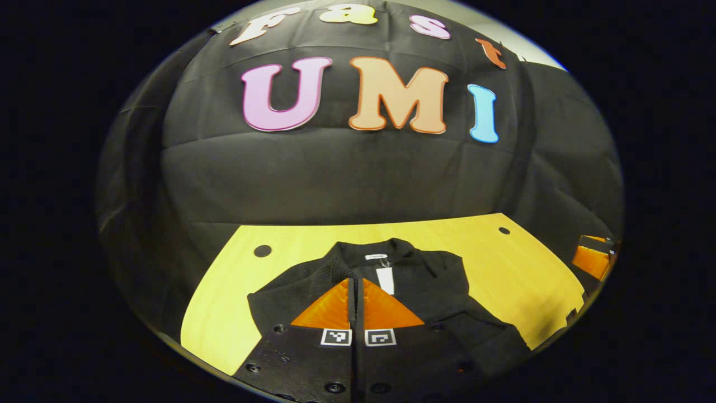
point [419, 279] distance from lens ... 31.6 centimeters
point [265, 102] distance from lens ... 41.4 centimeters
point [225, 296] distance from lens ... 23.5 centimeters
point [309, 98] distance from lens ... 42.3 centimeters
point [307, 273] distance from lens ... 33.4 centimeters
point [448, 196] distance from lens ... 59.8 centimeters
